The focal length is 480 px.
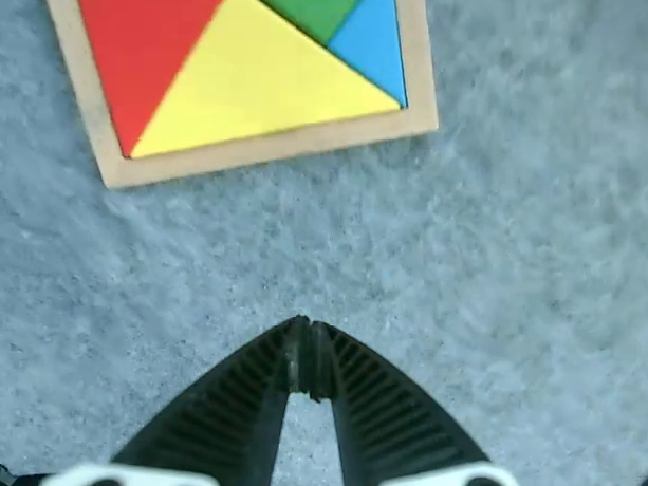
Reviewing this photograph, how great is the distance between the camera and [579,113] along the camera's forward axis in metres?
0.176

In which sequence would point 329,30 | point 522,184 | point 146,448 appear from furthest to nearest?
point 522,184
point 329,30
point 146,448

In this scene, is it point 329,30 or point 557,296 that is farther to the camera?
point 557,296

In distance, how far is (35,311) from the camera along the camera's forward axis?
0.633ft

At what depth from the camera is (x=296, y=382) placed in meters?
0.113

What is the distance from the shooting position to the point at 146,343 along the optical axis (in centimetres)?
19.8

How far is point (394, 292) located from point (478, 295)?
0.115 ft

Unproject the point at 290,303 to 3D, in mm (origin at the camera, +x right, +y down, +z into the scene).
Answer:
(-14, 25, 194)

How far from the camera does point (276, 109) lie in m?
0.165

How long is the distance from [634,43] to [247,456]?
0.621 feet

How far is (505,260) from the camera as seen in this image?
19.1cm

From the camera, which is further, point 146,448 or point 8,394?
point 8,394

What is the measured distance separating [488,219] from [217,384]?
13.0 centimetres

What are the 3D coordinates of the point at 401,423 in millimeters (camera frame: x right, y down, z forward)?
(14, 34, 89)

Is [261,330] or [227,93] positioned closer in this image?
[227,93]

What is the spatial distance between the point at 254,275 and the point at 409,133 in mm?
81

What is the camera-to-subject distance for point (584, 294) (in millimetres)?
195

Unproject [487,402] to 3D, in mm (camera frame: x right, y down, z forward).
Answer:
(72, 70, 209)

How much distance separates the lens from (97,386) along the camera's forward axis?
20.2 cm

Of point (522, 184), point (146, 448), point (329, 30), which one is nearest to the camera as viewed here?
point (146, 448)

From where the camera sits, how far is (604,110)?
6.93 inches

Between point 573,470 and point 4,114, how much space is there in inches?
11.02

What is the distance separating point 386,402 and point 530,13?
0.484 ft
